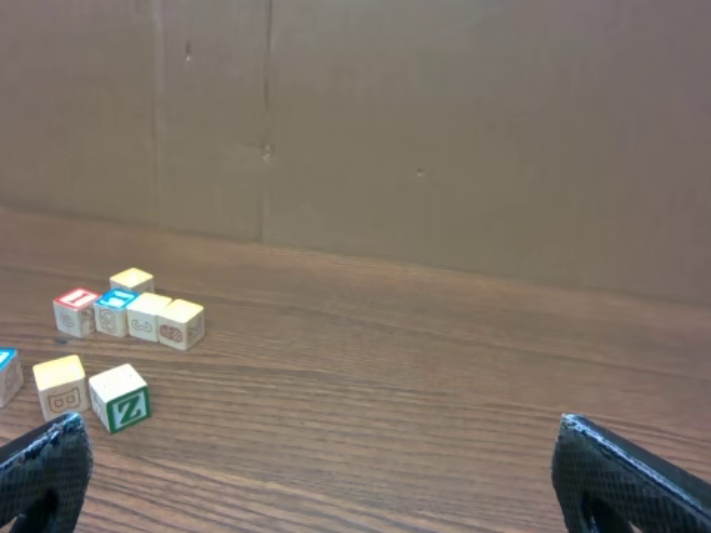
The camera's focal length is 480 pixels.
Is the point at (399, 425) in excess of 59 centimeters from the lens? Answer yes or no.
no

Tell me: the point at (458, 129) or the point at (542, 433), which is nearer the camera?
the point at (542, 433)

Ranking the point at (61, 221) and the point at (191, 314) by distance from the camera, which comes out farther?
the point at (61, 221)

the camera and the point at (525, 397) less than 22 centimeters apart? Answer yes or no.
no

